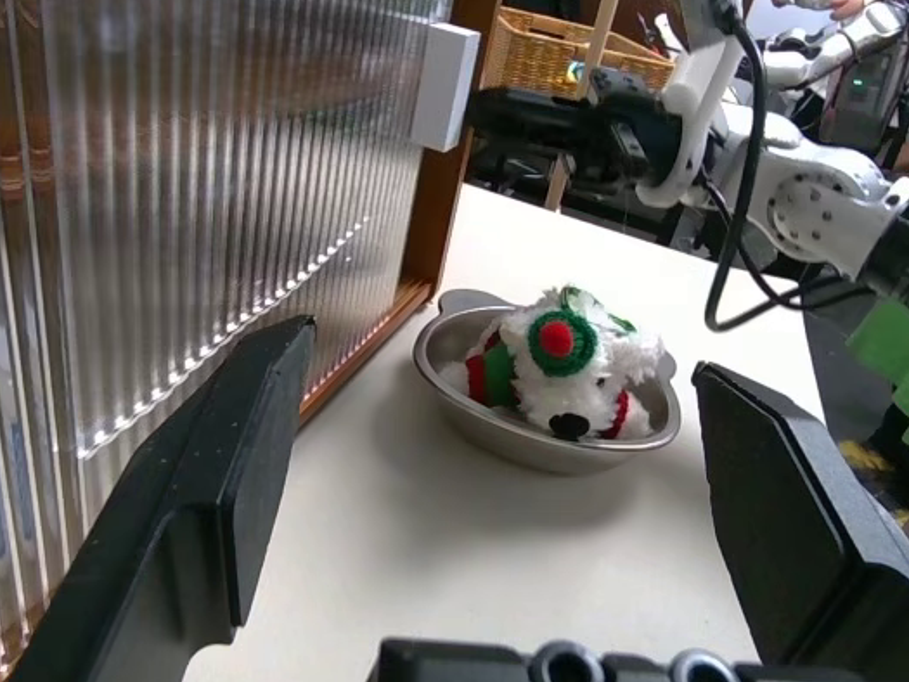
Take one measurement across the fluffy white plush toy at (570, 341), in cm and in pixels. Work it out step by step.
True size: about 7.0 cm
Opposite edges: (535, 424), (591, 296)
Apparent size = sqrt((591 - 535)^2 + (424 - 296)^2) = 140 px
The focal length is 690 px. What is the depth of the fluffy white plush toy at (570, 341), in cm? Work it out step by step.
Depth = focal length * true size / apparent size = 690 * 7.0 / 140 = 34.5 cm
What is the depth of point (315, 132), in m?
0.245
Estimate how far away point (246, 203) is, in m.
0.217
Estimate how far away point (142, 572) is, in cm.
6.2
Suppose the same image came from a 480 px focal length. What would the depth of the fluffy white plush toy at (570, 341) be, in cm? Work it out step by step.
Depth = focal length * true size / apparent size = 480 * 7.0 / 140 = 24.0 cm
